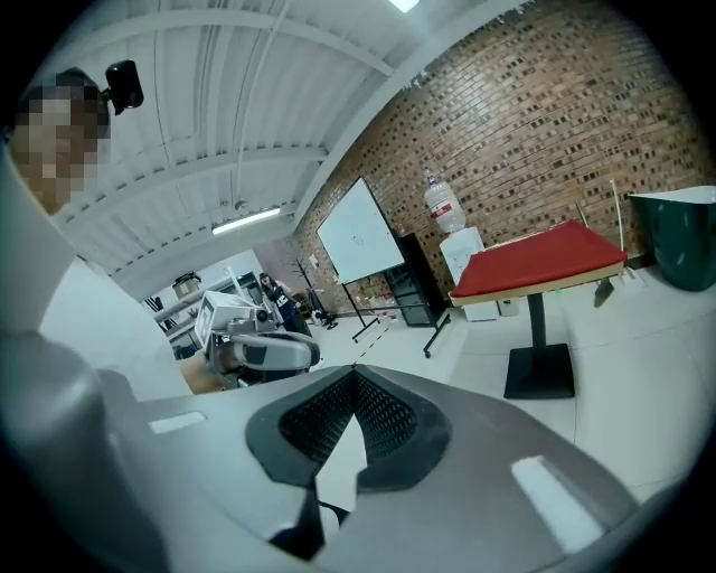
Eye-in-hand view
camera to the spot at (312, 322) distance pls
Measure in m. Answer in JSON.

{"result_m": 4.60}

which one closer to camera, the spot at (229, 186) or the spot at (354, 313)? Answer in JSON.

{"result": "spot at (229, 186)"}

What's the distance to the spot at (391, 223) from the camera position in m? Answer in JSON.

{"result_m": 2.09}

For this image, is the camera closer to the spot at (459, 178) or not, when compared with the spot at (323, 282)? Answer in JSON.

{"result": true}

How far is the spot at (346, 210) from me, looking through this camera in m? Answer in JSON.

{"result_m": 1.73}

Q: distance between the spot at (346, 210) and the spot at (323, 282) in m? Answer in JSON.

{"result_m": 2.52}

